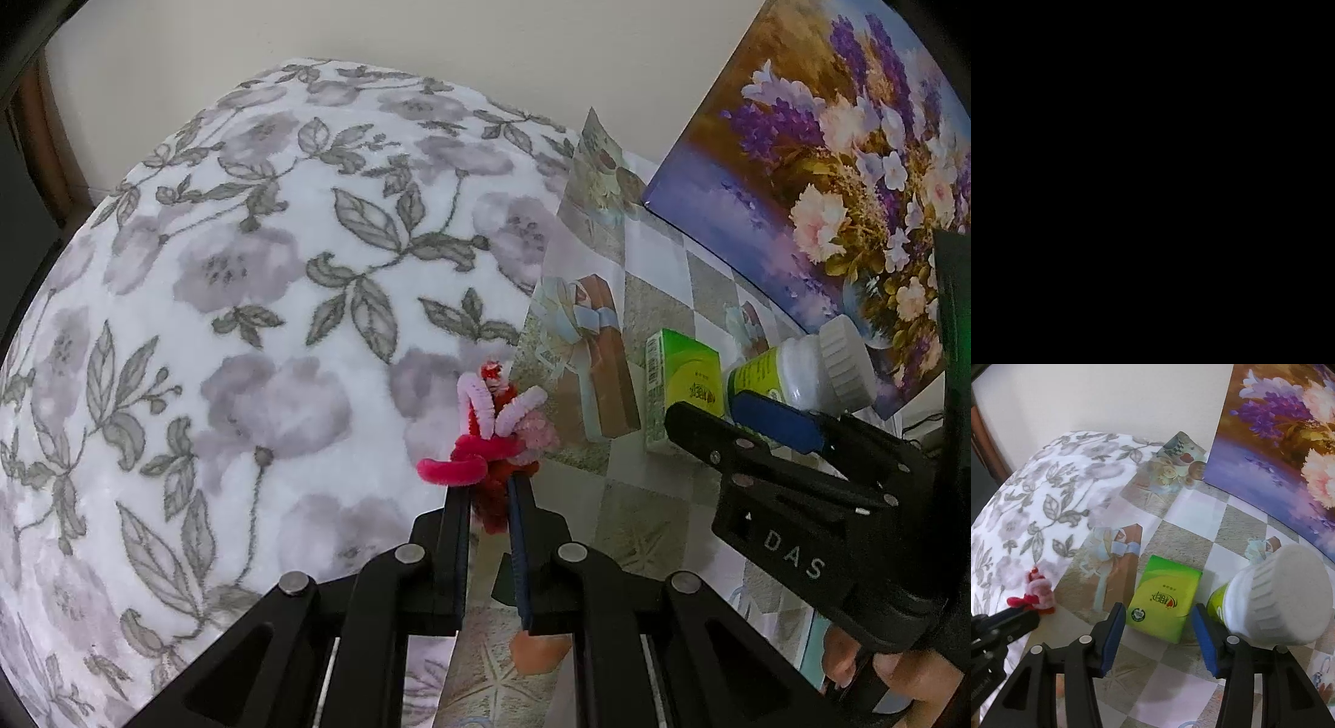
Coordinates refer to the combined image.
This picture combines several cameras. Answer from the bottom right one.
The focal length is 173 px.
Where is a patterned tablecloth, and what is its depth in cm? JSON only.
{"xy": [1182, 521], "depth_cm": 19.1}
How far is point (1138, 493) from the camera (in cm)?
18.7
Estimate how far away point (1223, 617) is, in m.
0.10
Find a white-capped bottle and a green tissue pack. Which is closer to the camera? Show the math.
White-capped bottle: pixel (1278, 599), depth ~ 5.6 cm
Green tissue pack: pixel (1164, 599), depth ~ 13.3 cm
Comparison: 5.6 < 13.3
Answer: white-capped bottle
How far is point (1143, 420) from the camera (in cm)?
24.9
